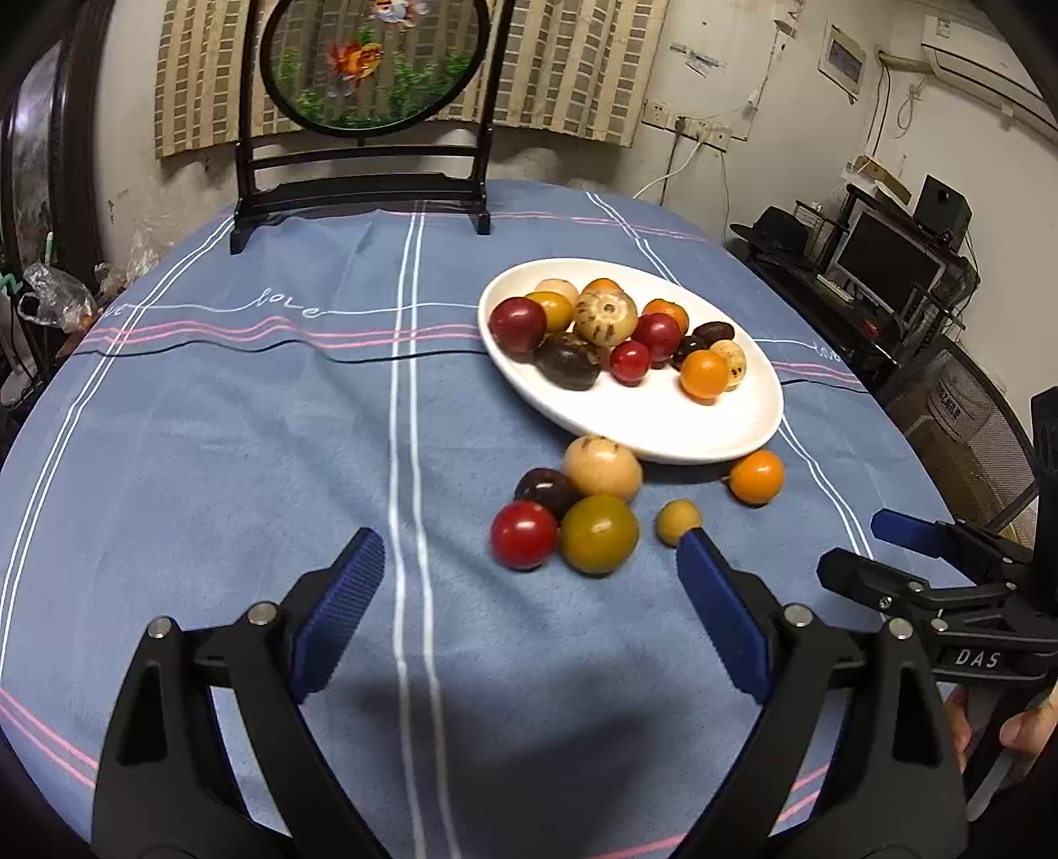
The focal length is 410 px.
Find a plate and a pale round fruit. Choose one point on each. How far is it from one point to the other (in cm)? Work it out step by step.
Plate: pixel (655, 419), depth ~ 28.0 cm
Pale round fruit: pixel (600, 466), depth ~ 20.1 cm
Gap in the image plane ~ 5.9 cm
Depth gap = 28.0 - 20.1 = 7.9 cm
Distance = sqrt(gap in the image plane**2 + depth gap**2) = sqrt(5.9**2 + 7.9**2) = 9.9 cm
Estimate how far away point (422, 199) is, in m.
0.499
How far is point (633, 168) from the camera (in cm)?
107.6
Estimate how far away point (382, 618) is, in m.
0.157
